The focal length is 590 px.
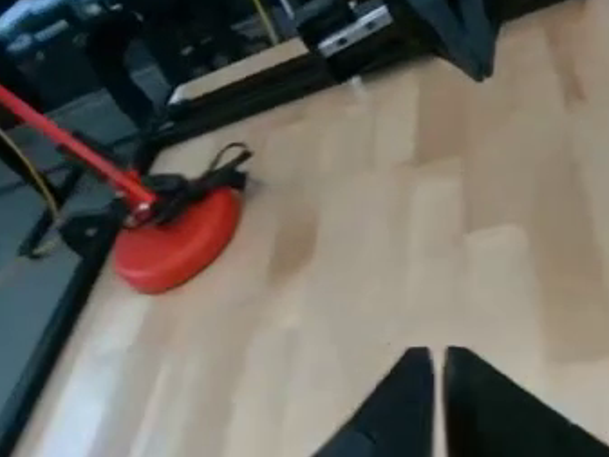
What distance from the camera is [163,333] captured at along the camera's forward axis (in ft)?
1.842

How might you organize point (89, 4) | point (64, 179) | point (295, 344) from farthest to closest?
point (64, 179), point (89, 4), point (295, 344)

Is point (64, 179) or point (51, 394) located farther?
point (64, 179)

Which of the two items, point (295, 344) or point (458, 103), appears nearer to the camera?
point (295, 344)

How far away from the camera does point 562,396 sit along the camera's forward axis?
326 mm

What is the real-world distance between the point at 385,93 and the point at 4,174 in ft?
13.119

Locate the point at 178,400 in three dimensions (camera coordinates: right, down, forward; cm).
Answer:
(-10.4, 14.3, 48.9)

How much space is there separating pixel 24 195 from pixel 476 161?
3.633 m

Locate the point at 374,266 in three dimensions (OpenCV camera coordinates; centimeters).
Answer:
(6.0, 3.2, 48.3)

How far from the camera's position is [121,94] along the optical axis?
2898 mm

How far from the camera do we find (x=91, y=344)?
60.9cm

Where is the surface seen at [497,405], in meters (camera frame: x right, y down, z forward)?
(0.026, 0.024, 0.075)

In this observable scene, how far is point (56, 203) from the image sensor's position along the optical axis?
3.200 m

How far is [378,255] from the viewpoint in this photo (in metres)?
0.489

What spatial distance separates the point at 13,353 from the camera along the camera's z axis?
247.0 cm

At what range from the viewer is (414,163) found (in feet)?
1.808

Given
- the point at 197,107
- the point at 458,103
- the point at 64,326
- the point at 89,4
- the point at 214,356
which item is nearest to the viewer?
the point at 214,356

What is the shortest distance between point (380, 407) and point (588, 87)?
514 mm

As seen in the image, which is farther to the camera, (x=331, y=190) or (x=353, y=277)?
(x=331, y=190)

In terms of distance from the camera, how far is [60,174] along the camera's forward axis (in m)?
3.591

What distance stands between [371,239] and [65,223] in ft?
1.416

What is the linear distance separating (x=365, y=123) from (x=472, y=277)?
27.1 centimetres

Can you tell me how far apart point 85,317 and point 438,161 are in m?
0.407
